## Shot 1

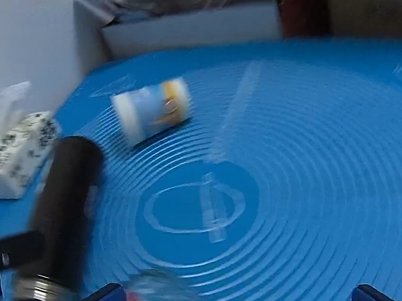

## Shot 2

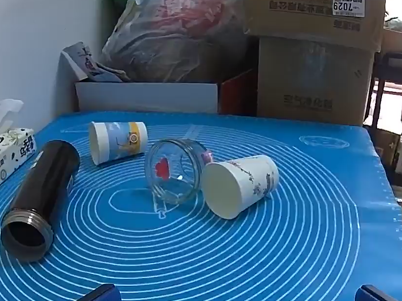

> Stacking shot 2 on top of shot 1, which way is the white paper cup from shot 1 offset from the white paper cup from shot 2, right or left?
left
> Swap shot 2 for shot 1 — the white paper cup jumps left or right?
left
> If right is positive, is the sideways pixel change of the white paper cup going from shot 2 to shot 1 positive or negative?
negative
